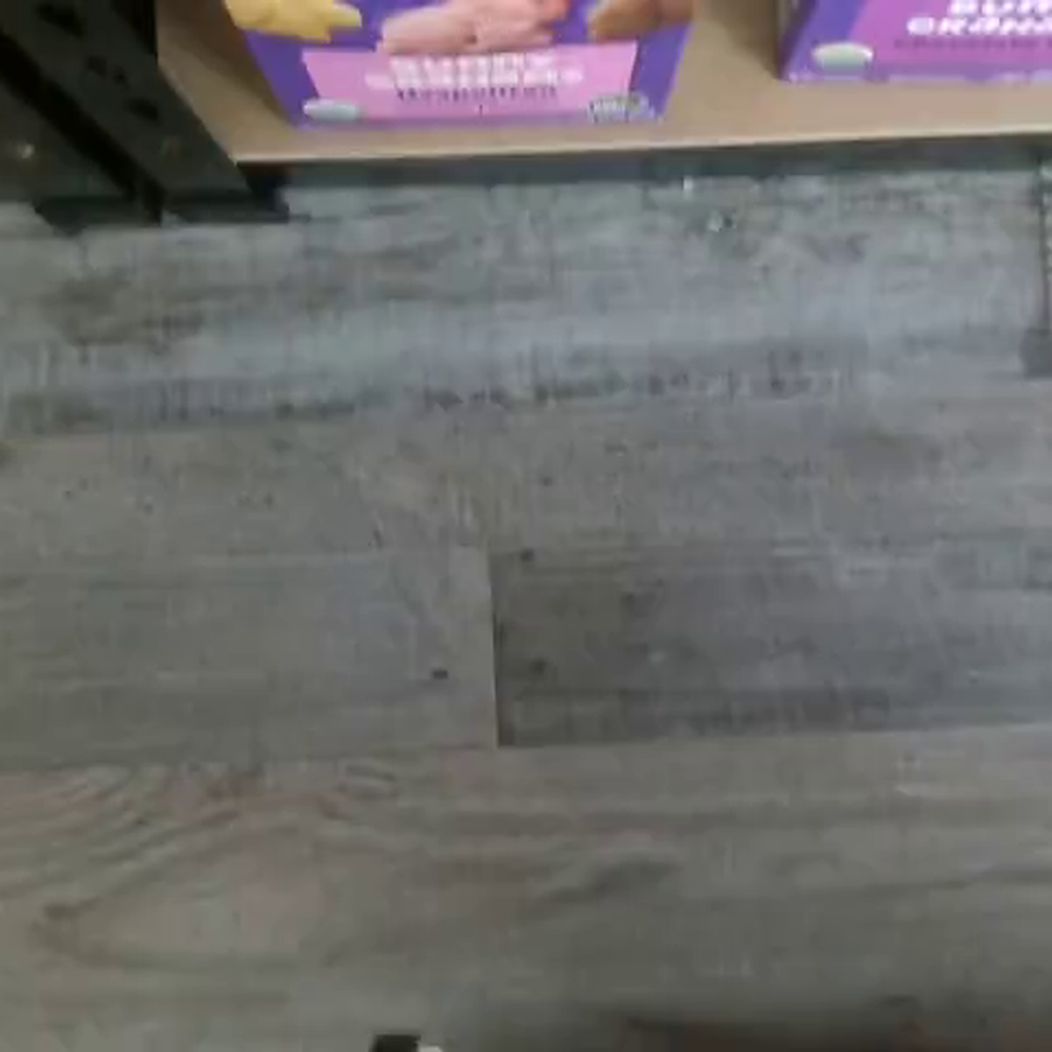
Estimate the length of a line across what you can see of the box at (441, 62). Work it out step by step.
Actual span ≈ 13.4 cm
Edges: (259, 62), (676, 62)
Span in pixels = 676 − 259 = 417 px
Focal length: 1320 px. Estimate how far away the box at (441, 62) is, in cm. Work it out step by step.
Depth = focal length × actual span / span in pixels = 1320 × 13.4 / 417 = 42.4 cm
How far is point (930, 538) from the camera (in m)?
0.556
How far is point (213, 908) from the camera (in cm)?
56.1
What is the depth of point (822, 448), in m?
0.559
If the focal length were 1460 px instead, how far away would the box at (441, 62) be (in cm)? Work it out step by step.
Depth = focal length × actual span / span in pixels = 1460 × 13.4 / 417 = 46.9 cm
